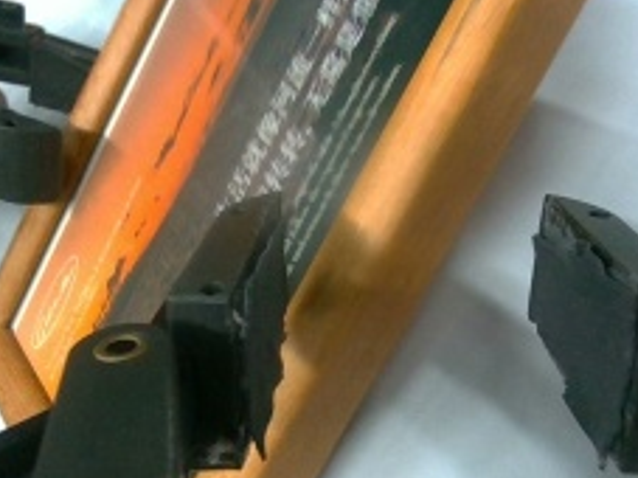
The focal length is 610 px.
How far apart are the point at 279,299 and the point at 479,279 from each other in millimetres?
65

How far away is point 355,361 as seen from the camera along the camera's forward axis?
0.317ft

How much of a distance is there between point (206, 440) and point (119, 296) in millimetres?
89

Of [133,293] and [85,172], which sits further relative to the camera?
[85,172]

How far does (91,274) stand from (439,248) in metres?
0.11

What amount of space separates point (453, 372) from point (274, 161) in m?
0.06

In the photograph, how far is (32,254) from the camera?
0.602 feet

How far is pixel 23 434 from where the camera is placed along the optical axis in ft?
0.21

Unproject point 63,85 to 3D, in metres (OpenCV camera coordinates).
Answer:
(-0.086, -0.052, 0.208)

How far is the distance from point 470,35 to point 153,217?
0.10 m

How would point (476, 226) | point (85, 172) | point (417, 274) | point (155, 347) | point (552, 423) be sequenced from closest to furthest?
point (155, 347) < point (417, 274) < point (552, 423) < point (476, 226) < point (85, 172)

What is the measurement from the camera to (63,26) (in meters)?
0.30

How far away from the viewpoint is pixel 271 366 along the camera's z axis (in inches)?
3.30

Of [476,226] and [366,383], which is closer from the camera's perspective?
[366,383]

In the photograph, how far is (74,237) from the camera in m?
0.17

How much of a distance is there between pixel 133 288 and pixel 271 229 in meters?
0.07

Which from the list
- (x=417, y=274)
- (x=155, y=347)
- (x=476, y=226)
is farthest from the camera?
(x=476, y=226)

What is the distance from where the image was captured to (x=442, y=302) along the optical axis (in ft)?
0.47

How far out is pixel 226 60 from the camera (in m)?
0.15

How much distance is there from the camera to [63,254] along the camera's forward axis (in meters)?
0.18

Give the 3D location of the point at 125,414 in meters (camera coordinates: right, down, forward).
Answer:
(-0.017, 0.016, 0.056)

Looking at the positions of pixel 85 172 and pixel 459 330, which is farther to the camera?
pixel 85 172

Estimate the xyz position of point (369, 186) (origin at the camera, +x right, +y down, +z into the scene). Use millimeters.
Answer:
(8, -8, 90)
